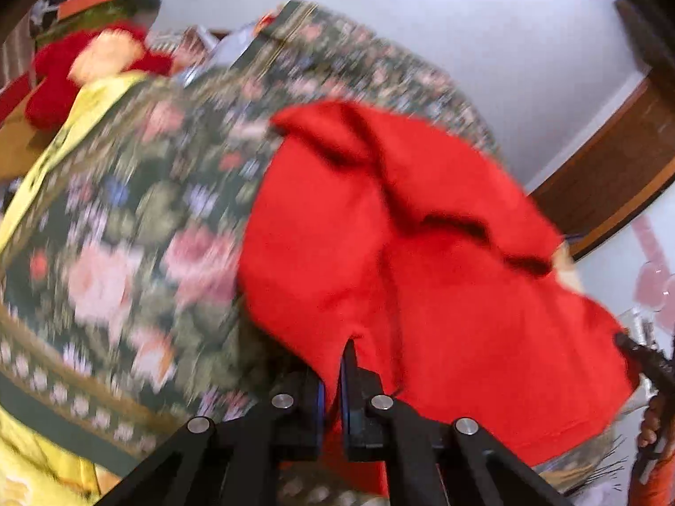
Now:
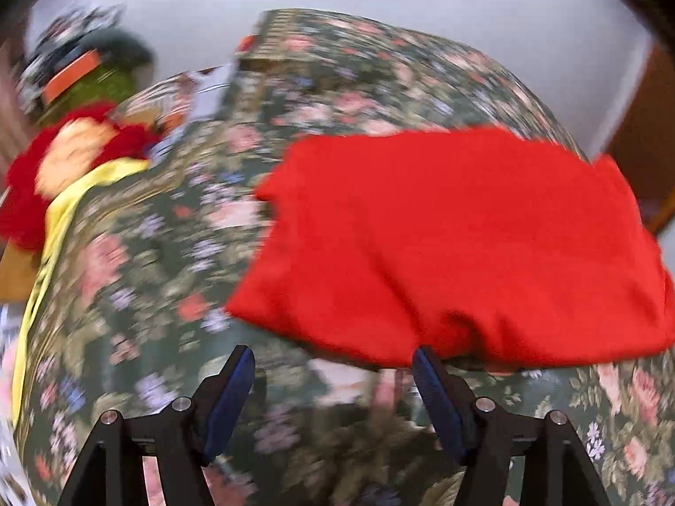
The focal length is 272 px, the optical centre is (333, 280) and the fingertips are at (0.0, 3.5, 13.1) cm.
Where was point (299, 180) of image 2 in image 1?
[319, 118]
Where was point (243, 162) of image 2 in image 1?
[251, 104]
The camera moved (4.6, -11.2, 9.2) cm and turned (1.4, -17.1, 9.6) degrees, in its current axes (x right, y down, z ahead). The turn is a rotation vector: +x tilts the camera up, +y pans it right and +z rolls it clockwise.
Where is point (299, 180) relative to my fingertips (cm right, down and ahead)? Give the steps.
Match in image 1: (319, 118)
Lens distortion: too large to triangulate
Depth ~ 19.0 cm
Right of the camera ~ -2.5 cm
Down from the camera ~ -7.3 cm
From the fingertips = (right, down, depth) - fingertips = (-2.5, -7.3, 19.0) - (0.0, 3.5, 13.1) = (-2.5, -10.8, 5.9) cm
Between the fingers? no
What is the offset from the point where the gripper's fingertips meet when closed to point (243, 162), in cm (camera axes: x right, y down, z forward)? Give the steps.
Match in image 1: (251, 104)
Lens distortion: too large to triangulate
Depth ~ 29.8 cm
Right of the camera ~ -11.1 cm
Down from the camera ~ -14.4 cm
From the fingertips = (right, down, depth) - fingertips = (-11.1, -14.4, 29.8) - (0.0, 3.5, 13.1) = (-11.1, -17.9, 16.7) cm
Between the fingers? no
